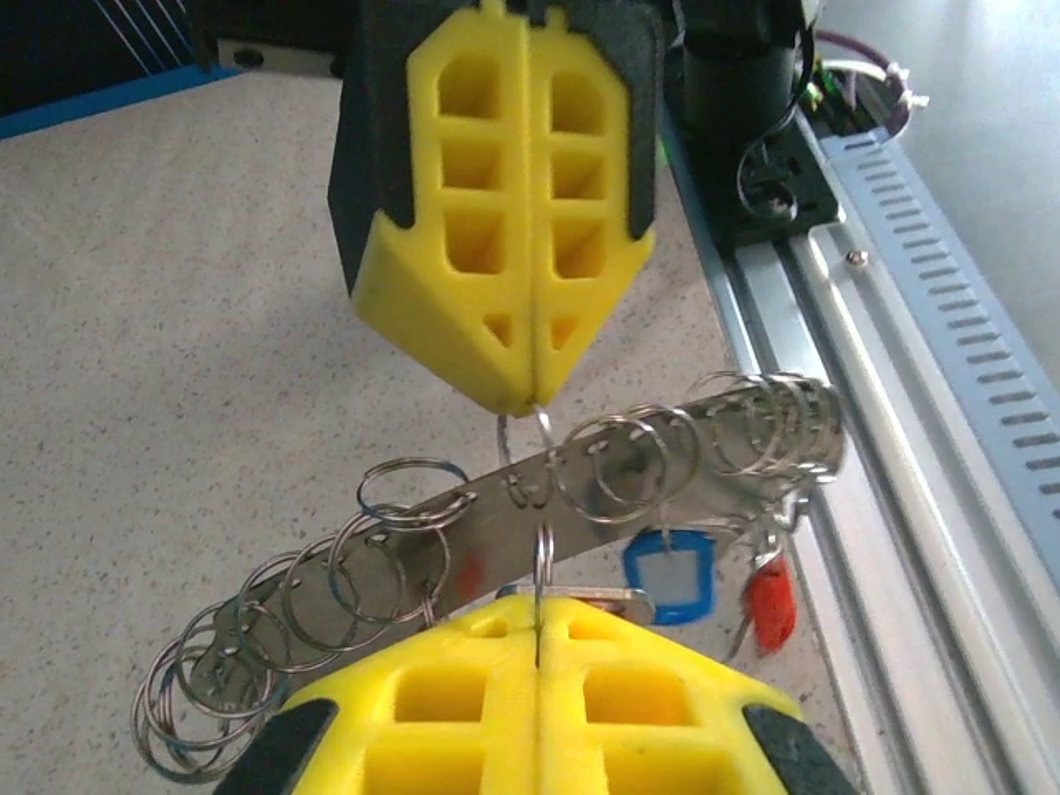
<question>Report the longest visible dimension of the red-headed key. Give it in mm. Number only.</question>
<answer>32</answer>
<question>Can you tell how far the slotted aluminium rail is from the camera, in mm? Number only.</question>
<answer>293</answer>
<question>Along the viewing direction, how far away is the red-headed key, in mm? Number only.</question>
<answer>249</answer>
